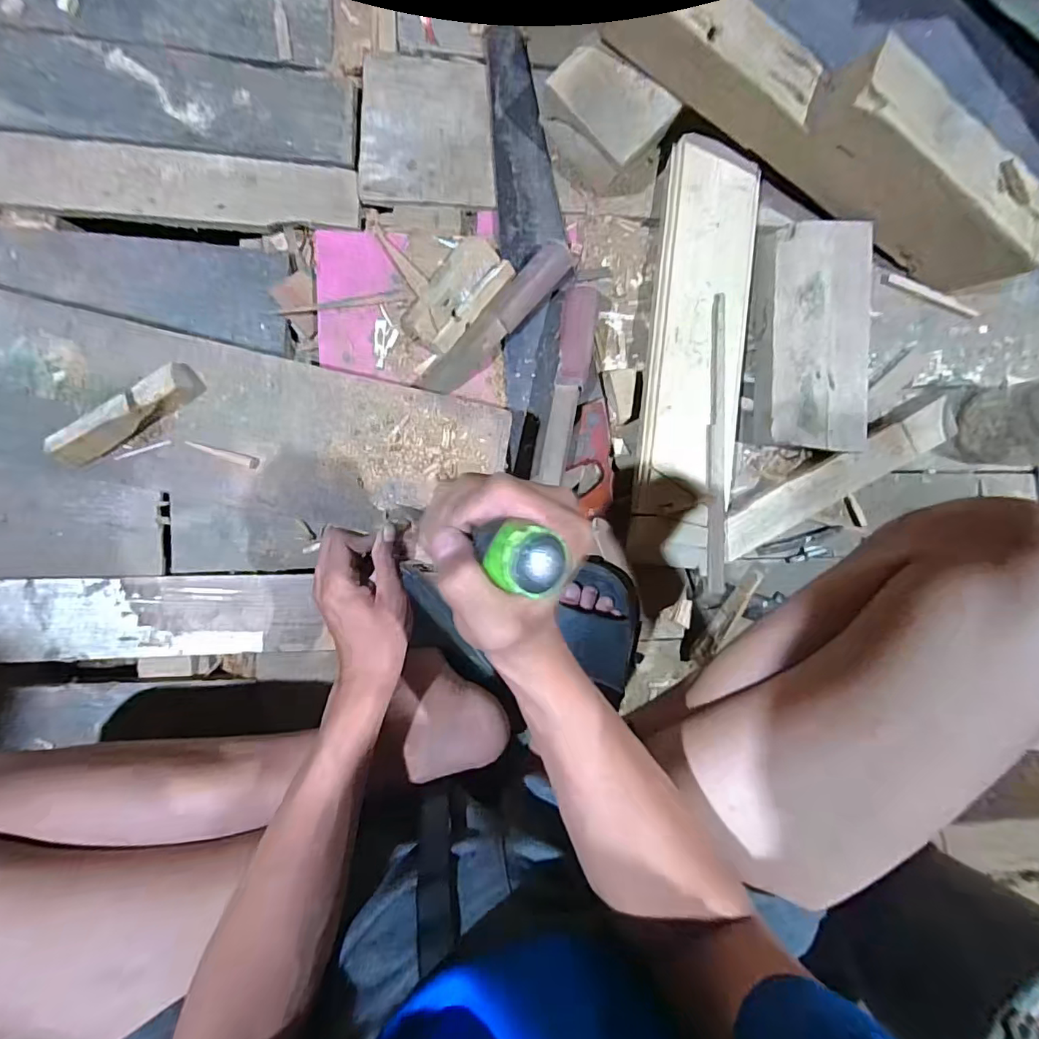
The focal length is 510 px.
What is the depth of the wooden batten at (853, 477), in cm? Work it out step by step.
Endpoints: (725, 542), (953, 412)
True size ~ 31.7 cm
Apparent size = sqrt((953 - 725)**2 + (542 - 412)**2) = 262 px
Depth = focal length * true size / apparent size = 510 * 31.7 / 262 = 61.7 cm
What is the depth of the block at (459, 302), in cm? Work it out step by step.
Endpoints: (494, 248), (414, 340)
True size ~ 13.2 cm
Apparent size = sqrt((494 - 414)**2 + (340 - 248)**2) = 122 px
Depth = focal length * true size / apparent size = 510 * 13.2 / 122 = 55.2 cm
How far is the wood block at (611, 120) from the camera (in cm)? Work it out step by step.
Endpoints: (544, 83), (647, 156)
True size ~ 13.2 cm
Apparent size = sqrt((647 - 544)**2 + (156 - 83)**2) = 126 px
Depth = focal length * true size / apparent size = 510 * 13.2 / 126 = 53.4 cm
